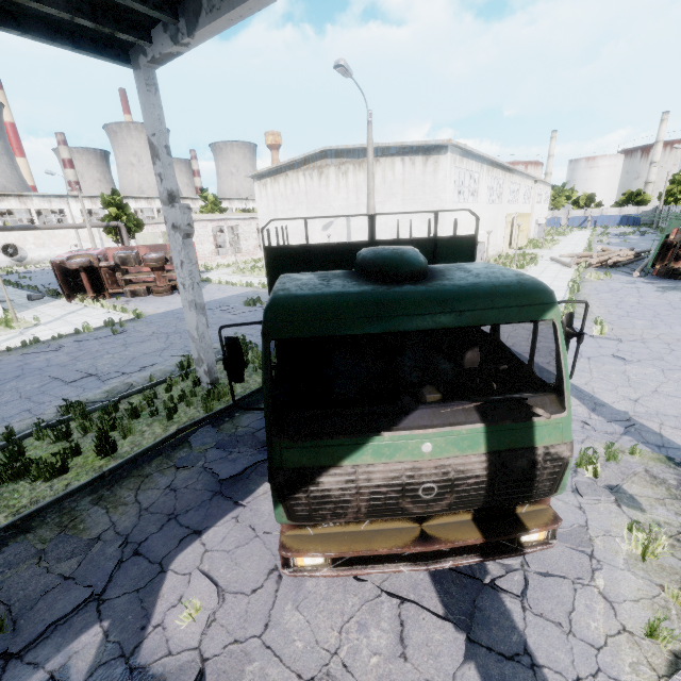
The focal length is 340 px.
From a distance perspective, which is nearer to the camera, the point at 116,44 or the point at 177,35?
the point at 177,35

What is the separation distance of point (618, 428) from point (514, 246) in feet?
123

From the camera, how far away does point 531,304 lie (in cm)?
322

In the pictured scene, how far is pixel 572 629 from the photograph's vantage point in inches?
146

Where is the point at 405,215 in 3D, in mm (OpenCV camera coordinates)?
(4183, -7992, 21766)

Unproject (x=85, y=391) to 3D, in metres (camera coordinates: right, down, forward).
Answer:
(-7.41, 1.47, 9.91)

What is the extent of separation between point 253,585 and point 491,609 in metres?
2.88

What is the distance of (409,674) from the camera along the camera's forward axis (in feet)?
11.2

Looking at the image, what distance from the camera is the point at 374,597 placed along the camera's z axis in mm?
4062

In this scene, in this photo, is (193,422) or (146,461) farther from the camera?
(193,422)

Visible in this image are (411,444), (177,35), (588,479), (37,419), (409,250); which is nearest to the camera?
(411,444)

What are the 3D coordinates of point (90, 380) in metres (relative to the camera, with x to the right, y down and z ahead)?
(-7.77, 1.24, 10.60)

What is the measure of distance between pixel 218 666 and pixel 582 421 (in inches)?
300

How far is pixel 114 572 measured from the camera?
4.59 m

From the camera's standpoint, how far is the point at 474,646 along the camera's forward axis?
3619 millimetres

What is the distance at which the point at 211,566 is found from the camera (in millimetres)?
4613

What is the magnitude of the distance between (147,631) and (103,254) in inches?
1054

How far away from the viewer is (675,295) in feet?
54.9

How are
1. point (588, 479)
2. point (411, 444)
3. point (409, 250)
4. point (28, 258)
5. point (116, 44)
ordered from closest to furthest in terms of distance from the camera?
point (411, 444)
point (409, 250)
point (588, 479)
point (116, 44)
point (28, 258)

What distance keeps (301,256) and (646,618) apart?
6084 millimetres

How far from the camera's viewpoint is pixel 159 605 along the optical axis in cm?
416

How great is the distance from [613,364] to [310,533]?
1044cm
